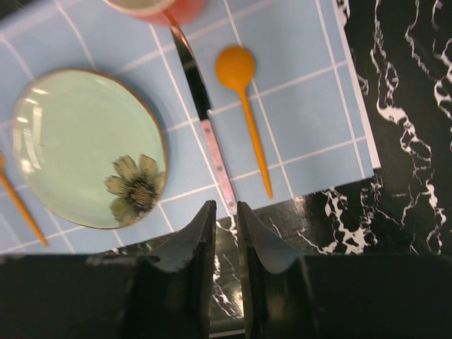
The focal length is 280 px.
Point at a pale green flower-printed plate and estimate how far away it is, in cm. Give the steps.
Position in the image: (90, 152)
Opposite edges: (90, 71), (90, 226)
Size in the image = 226 − 71 = 155 px
Real size ≈ 19.4 cm
Distance = focal length × real size ÷ size in the image = 280 × 19.4 ÷ 155 = 35.0 cm
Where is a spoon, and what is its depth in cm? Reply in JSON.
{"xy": [234, 67], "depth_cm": 29.0}
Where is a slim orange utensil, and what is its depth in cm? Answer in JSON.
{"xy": [5, 183], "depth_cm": 37.9}
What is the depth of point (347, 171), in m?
0.316
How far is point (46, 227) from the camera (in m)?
0.401
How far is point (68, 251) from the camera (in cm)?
41.0
